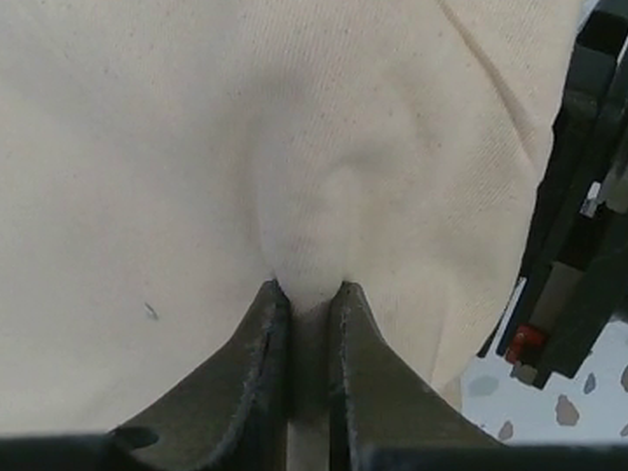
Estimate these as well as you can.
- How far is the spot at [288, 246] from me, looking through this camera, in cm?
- 13.7 centimeters
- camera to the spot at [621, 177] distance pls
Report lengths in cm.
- 13.6 centimeters
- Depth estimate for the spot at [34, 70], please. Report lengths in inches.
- 8.5 inches
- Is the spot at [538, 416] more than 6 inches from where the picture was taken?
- yes
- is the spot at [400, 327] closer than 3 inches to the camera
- no
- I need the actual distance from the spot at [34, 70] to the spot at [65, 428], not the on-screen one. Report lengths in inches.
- 5.6 inches
